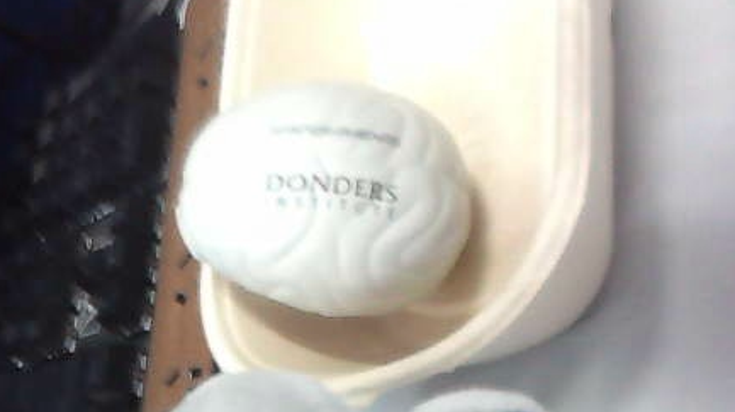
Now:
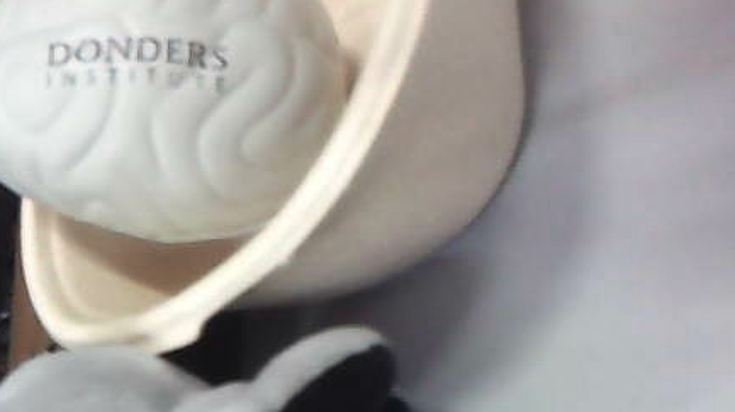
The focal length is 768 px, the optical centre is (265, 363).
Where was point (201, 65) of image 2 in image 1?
[378, 198]
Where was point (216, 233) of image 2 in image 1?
[364, 312]
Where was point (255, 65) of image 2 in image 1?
[416, 200]
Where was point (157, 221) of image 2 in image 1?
[325, 302]
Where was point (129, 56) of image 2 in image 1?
[328, 190]
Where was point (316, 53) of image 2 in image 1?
[455, 189]
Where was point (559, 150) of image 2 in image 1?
[634, 289]
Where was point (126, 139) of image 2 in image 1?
[317, 248]
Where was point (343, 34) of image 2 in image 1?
[466, 158]
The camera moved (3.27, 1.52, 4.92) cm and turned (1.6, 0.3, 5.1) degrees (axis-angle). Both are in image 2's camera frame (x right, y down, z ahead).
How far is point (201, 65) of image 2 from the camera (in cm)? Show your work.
In image 1: (378, 198)
Lens distortion: small
Corrected for the turn = (378, 198) rotated by (-1.6, -0.3, -5.1) degrees = (359, 211)
Disparity in x = 359 - 201 = 158 px
Pixels from centre = 359 - 265 = 94 px
Depth = (focal length × move right - pixels from centre × move ahead) / disparity = (768 × 3.27 - 94 × 4.92) / 158 = (2511.36 - 462.48) / 158 = 2048.88 / 158 = 13.0 cm
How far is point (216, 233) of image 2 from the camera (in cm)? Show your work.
In image 1: (364, 312)
Lens distortion: small
Corrected for the turn = (364, 312) rotated by (-1.6, -0.3, -5.1) degrees = (356, 325)
Disparity in x = 356 - 216 = 140 px
Pixels from centre = 356 - 265 = 91 px
Depth = (focal length × move right - pixels from centre × move ahead) / disparity = (768 × 3.27 - 91 × 4.92) / 140 = (2511.36 - 447.72) / 140 = 2063.64 / 140 = 14.7 cm
